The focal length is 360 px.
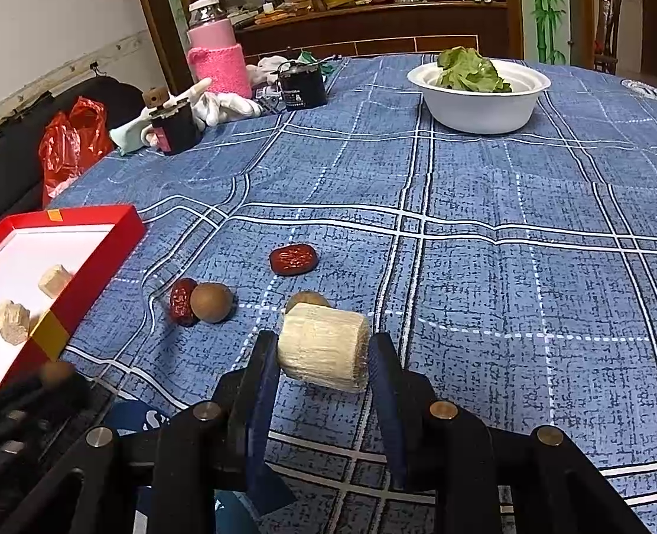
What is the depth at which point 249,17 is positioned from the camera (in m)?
1.12

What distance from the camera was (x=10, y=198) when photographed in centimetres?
85.1

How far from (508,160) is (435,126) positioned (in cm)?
9.8

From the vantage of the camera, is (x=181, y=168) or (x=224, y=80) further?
(x=224, y=80)

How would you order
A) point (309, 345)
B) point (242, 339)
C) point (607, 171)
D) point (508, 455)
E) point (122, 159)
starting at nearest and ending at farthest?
1. point (508, 455)
2. point (309, 345)
3. point (242, 339)
4. point (607, 171)
5. point (122, 159)

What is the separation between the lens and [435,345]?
0.16 meters

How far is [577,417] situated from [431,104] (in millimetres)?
304

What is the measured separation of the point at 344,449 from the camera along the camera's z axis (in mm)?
136

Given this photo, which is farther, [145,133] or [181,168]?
[145,133]

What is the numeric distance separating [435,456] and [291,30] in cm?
131.1

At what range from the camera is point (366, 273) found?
0.21 meters

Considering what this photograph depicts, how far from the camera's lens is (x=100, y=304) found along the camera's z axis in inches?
8.95

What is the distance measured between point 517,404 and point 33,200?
137.5 centimetres

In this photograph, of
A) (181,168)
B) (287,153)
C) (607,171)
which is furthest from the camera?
(181,168)

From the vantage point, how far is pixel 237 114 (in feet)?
1.40

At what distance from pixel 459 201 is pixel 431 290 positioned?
8.3cm

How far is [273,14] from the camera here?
3.548 feet

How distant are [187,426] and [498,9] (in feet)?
3.96

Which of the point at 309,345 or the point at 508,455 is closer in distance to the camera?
the point at 508,455

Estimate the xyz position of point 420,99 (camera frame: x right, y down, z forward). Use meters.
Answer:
(0.114, -0.204, 0.404)

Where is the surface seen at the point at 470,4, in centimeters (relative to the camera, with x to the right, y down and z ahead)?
(43.1, -77.4, 81.5)

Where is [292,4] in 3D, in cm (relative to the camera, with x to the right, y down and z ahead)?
(-13.0, -95.8, 107.7)

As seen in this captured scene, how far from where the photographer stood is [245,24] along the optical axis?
110.7 cm
